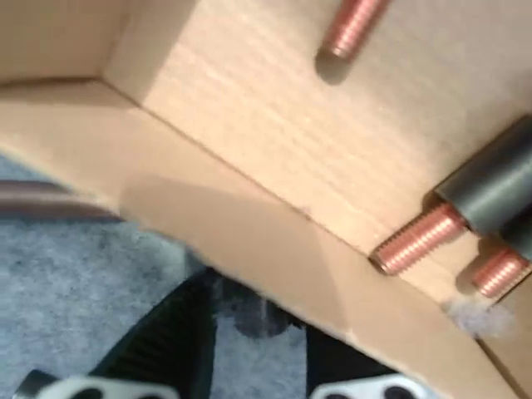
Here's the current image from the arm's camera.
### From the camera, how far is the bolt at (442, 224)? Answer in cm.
9.9 centimetres.

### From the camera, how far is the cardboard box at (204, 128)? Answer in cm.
9.5 centimetres.

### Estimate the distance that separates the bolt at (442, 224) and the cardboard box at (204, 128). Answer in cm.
6.7 centimetres.

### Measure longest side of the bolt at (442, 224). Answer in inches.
1.0 inches.

